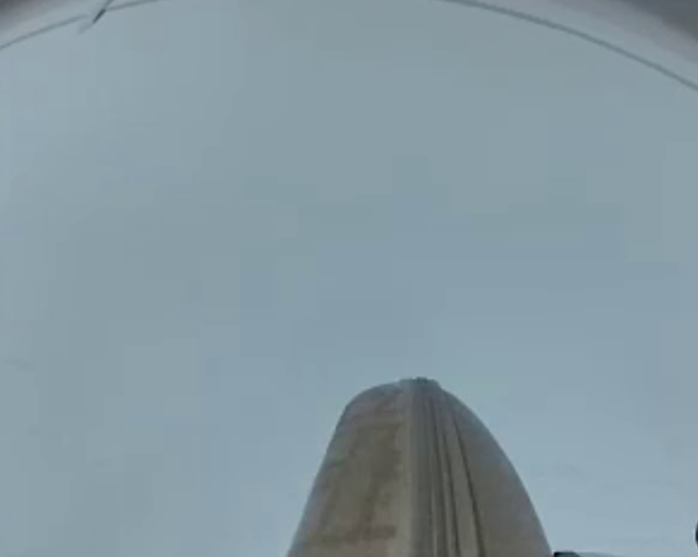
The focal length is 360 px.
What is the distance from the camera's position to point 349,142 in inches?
26.79

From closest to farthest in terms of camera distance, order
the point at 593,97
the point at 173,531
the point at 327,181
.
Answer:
the point at 173,531, the point at 327,181, the point at 593,97

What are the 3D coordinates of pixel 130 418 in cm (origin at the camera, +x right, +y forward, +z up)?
(-35.0, 51.9, -19.5)

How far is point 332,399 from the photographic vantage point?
1.631 feet

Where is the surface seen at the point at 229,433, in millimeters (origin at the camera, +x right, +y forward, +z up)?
(-181, 494, -212)

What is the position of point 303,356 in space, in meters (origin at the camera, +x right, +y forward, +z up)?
(-0.068, 0.527, -0.110)

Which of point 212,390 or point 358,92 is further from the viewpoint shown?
point 358,92

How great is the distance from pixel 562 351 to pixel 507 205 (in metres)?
0.270

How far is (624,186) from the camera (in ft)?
2.005

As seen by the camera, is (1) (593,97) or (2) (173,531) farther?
(1) (593,97)

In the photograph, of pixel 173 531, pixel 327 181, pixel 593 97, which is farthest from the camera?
pixel 593 97

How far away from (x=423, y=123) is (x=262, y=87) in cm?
33.7

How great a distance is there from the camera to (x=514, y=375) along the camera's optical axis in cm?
48.3

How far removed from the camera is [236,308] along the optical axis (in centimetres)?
57.0

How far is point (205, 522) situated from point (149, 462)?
0.126 m

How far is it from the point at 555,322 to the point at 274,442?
0.466 m

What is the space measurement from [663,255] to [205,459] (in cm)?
86.9

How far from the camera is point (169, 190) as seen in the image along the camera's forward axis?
2.232 feet

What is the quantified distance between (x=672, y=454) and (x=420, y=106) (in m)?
0.790

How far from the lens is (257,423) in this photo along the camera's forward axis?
1.623 feet

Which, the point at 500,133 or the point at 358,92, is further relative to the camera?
the point at 358,92

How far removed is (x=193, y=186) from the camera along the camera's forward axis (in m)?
0.677

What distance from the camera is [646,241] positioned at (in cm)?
55.8
